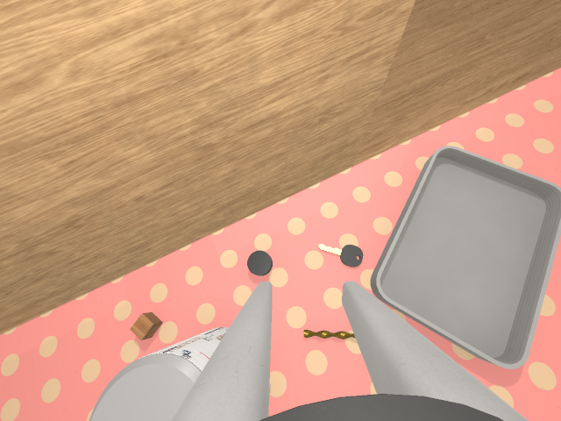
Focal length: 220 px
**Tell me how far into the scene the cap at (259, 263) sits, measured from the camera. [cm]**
23.4 cm.

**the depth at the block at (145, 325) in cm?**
22.0 cm.

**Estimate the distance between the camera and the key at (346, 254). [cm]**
23.6 cm.

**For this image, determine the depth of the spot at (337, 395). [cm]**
20.0 cm.

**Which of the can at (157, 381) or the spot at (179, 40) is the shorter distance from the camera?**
The can at (157, 381).

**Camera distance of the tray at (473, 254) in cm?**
22.4 cm.

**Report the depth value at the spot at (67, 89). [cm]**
38.2 cm.

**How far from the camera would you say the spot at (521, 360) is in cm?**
17.8 cm.

